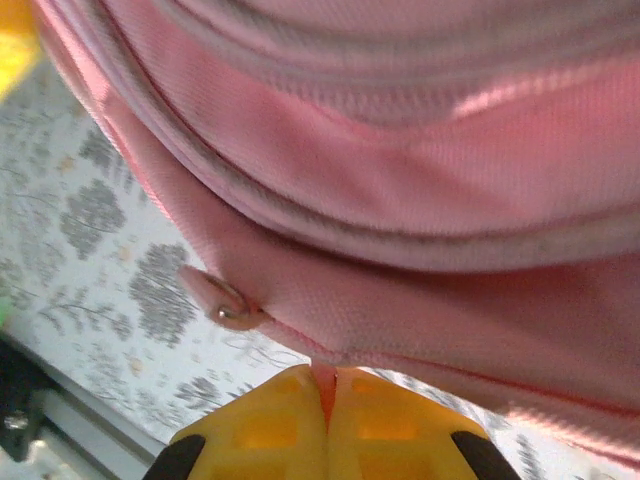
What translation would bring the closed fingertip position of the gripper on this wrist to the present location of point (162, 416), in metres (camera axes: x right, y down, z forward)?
(-0.098, 0.071, 0.141)

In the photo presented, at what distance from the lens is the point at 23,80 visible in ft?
1.066

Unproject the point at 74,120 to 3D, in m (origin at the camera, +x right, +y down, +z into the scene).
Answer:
(-0.185, -0.089, 0.287)

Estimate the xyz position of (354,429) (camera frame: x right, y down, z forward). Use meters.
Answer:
(0.005, 0.032, 0.065)

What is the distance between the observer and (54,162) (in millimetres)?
299

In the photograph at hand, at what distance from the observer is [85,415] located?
272 millimetres

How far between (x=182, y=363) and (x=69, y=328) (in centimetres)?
11.8

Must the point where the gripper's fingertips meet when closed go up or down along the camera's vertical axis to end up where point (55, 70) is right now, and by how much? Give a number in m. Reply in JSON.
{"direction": "up", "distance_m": 0.168}

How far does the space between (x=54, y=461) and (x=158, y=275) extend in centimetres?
18.0

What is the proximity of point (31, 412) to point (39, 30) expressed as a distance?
0.957 ft

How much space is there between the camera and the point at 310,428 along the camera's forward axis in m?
0.065

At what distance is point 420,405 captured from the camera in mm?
71

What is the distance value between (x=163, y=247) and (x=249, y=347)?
85 mm

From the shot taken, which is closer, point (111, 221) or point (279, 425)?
point (279, 425)

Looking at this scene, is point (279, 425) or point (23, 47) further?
point (23, 47)

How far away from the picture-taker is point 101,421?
0.263 meters

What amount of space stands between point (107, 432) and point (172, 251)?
13.6 cm

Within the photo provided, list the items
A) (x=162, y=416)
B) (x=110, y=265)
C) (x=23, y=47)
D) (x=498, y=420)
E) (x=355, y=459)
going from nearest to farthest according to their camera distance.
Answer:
(x=355, y=459) → (x=23, y=47) → (x=498, y=420) → (x=162, y=416) → (x=110, y=265)

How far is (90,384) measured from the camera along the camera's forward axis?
0.269 m

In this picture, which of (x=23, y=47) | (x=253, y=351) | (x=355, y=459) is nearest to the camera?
(x=355, y=459)

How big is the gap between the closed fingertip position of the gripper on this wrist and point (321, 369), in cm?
1.0

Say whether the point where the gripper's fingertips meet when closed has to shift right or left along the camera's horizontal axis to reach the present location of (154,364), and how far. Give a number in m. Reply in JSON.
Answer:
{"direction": "left", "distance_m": 0.105}

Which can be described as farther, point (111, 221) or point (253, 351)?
point (111, 221)

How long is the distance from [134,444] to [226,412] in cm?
22.6

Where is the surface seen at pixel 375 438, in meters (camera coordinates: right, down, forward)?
(0.009, 0.033, 0.065)

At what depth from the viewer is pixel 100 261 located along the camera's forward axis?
0.268m

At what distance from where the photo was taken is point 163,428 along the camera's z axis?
0.234 m
